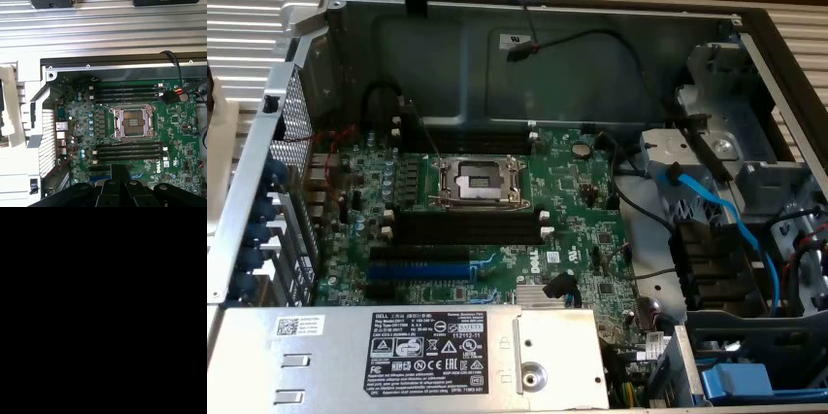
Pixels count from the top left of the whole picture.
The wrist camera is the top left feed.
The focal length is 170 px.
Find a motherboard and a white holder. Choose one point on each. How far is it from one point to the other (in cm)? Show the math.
Motherboard: at (175, 129), depth ≈ 37.3 cm
White holder: at (13, 112), depth ≈ 38.6 cm
Offset in the image plane ≈ 36.6 cm
Depth offset = 38.6 - 37.3 = 1.3 cm
Total distance = √(offset in the image plane² + depth offset²) = √(36.6² + 1.3²) = 36.6 cm
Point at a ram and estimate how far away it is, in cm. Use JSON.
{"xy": [130, 96], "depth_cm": 37.5}
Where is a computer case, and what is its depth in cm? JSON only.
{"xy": [97, 65], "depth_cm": 22.6}
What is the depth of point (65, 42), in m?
0.400
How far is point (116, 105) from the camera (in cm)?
37.5
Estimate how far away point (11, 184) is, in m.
0.386
